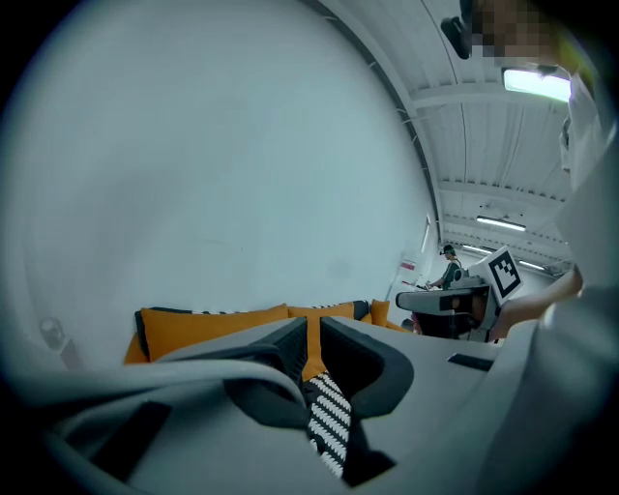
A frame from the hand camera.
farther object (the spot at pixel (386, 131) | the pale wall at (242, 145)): the spot at pixel (386, 131)
